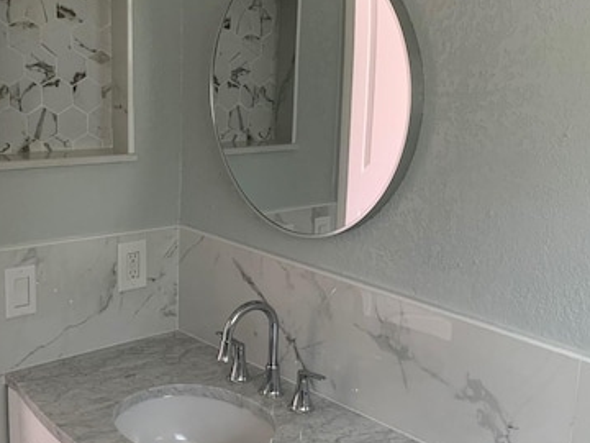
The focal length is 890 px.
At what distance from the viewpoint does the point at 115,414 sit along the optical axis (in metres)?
1.88

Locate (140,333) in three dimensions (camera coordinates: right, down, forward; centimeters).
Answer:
(-39, 28, 227)

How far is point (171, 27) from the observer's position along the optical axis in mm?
2162

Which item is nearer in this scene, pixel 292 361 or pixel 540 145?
pixel 540 145

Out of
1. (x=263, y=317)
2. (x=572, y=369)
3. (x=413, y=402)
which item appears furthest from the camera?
(x=263, y=317)

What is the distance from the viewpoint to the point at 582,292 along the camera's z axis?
1.45 meters

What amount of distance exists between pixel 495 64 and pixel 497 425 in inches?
25.3

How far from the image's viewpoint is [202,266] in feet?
7.32

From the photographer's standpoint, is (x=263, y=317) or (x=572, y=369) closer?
(x=572, y=369)

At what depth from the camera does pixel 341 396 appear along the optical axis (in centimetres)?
189

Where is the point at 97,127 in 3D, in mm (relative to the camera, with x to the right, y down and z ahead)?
(-459, -219, 2137)

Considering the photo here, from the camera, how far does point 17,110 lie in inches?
78.4

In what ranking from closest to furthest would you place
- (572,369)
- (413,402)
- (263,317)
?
(572,369) → (413,402) → (263,317)

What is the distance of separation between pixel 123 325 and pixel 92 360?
13cm

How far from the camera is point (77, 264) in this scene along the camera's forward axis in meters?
2.12

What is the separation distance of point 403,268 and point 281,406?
0.42 metres

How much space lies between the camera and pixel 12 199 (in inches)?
78.7

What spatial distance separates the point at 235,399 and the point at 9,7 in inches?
37.7

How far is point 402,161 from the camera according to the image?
1681mm

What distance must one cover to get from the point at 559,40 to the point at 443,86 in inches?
10.0

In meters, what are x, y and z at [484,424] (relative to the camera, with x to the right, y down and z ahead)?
(0.35, 0.37, 1.61)

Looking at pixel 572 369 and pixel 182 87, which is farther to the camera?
pixel 182 87

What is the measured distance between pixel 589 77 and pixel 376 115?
451 mm
